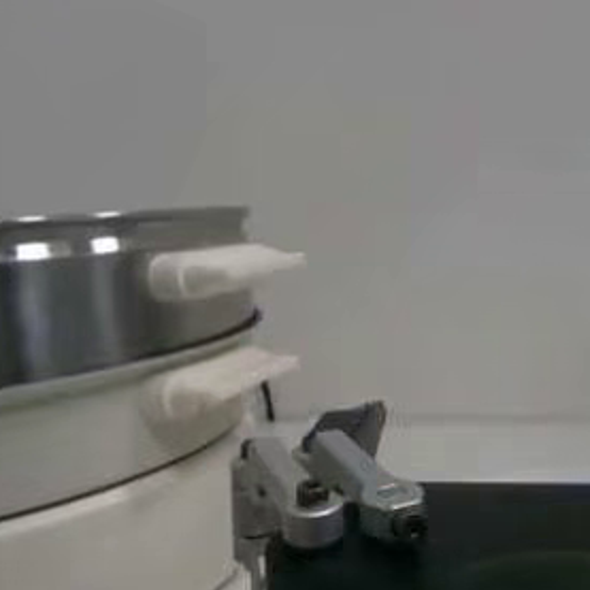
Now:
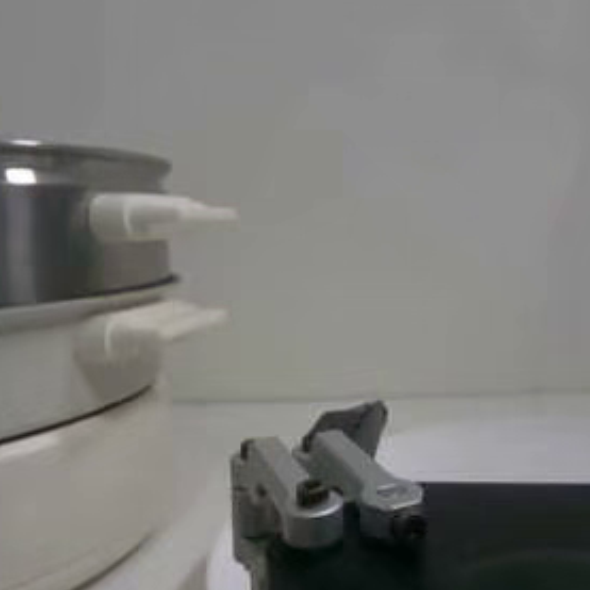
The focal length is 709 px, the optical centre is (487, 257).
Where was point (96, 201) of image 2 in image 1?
[155, 262]
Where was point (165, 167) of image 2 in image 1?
[241, 213]
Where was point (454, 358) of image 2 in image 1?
[564, 381]
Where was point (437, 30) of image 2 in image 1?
[537, 36]
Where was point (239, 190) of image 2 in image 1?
[347, 212]
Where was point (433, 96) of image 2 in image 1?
[535, 107]
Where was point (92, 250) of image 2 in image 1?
[156, 310]
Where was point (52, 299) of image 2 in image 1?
[111, 362]
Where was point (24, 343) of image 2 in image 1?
[86, 407]
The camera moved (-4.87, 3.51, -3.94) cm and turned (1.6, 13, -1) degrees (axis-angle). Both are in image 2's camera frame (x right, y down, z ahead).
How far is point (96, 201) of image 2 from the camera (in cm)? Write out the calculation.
Same point in image 1: (155, 262)
Lens distortion: small
Corrected for the turn = (155, 262) rotated by (-1.6, -13, 1) degrees = (-69, 276)
Disparity in x = -69 − 96 = -165 px
Pixels from centre = -69 − 487 = -556 px
Depth = (focal length × move right − pixels from centre × move ahead) / disparity = (709 × (-4.87) − (-556) × (-3.94)) / (-165) = (-3452.83 − 2190.64) / (-165) = -5643.47 / (-165) = 34.2 cm
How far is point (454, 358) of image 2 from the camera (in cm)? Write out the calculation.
Same point in image 1: (564, 381)
Lens distortion: small
Corrected for the turn = (564, 381) rotated by (-1.6, -13, 1) degrees = (400, 402)
Disparity in x = 400 − 454 = -54 px
Pixels from centre = 400 − 487 = -87 px
Depth = (focal length × move right − pixels from centre × move ahead) / disparity = (709 × (-4.87) − (-87) × (-3.94)) / (-54) = (-3452.83 − 342.78) / (-54) = -3795.61 / (-54) = 70.3 cm
